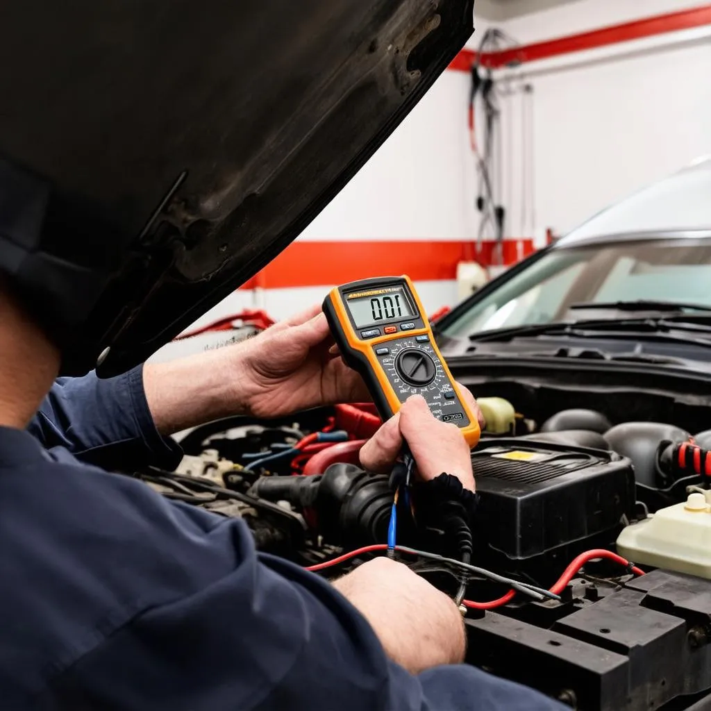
Teleop here, how wide is the engine component at (547, 503) so I can set the jaws? Answer in a sentence.
=> My estimate is 0.2 m.
i need the depth for the engine component at (547, 503)
Tell me briefly.
=> About 1.6 m from the camera.
